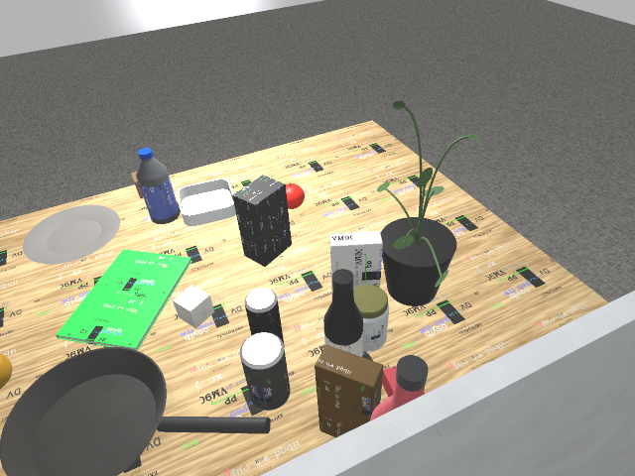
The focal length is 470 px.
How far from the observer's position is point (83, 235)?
1.109 m

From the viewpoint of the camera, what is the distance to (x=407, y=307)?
902 millimetres

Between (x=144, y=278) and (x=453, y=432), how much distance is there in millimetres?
800

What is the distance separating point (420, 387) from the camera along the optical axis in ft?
1.479

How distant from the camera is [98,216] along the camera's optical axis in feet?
3.788

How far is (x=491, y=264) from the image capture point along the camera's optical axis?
98.2 cm

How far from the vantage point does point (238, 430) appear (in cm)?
66.5

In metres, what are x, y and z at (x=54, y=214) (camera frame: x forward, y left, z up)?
(1.158, 0.649, 0.057)

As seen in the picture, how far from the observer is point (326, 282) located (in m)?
0.963

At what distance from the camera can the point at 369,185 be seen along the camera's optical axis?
1220mm

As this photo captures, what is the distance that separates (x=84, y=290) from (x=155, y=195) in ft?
0.837

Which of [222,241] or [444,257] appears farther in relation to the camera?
[222,241]

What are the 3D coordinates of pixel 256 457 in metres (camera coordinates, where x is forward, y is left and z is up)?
(0.696, 0.090, -0.325)

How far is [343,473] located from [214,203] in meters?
0.972

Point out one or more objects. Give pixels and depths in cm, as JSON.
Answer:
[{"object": "book", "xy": [126, 300], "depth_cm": 93.2}, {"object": "pan", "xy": [98, 416], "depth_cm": 75.2}, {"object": "bottle", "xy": [156, 188], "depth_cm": 107.0}, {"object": "cube", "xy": [193, 305], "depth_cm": 86.4}]

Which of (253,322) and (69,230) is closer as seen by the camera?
(253,322)

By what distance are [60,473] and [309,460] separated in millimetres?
587

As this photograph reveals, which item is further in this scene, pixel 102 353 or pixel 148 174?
pixel 148 174
